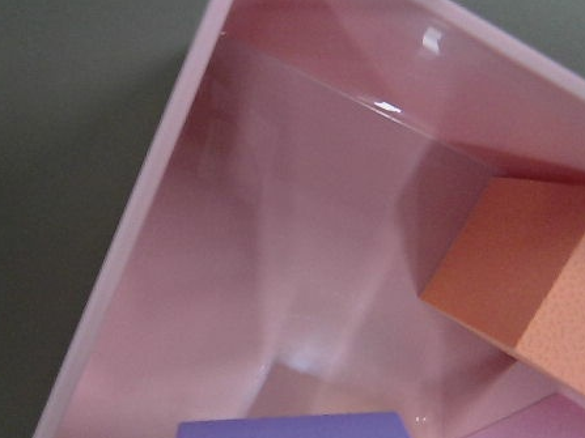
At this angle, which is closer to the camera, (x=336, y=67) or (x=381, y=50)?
(x=381, y=50)

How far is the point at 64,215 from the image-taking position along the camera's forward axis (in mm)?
217

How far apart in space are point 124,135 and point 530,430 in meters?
0.216

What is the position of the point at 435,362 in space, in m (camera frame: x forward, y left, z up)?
(0.271, -0.063, -0.064)

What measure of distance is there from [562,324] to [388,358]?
7.8cm

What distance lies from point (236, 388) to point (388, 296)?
2.92 inches

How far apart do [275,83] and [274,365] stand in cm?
11.3

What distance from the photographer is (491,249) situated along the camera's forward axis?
0.788 feet

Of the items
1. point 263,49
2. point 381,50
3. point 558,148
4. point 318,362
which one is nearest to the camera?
point 381,50

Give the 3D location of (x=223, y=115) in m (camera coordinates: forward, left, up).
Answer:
(0.225, 0.026, 0.038)

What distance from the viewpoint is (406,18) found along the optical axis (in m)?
0.144

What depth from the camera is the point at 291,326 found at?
0.814ft

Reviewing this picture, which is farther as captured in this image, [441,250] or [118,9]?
[441,250]

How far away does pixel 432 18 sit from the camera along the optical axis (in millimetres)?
138

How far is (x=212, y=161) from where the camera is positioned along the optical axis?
227mm

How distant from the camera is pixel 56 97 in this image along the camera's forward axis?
0.688 ft

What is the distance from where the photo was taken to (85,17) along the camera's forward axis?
0.208m

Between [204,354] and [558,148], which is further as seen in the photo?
[204,354]

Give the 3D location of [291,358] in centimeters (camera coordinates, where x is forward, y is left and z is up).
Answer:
(25.1, 0.1, -5.8)

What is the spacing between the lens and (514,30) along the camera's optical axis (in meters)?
0.258

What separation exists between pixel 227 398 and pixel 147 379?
0.034 m

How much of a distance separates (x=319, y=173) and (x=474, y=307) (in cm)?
7.7

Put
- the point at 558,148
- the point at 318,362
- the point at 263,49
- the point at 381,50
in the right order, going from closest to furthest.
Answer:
the point at 381,50 → the point at 558,148 → the point at 263,49 → the point at 318,362
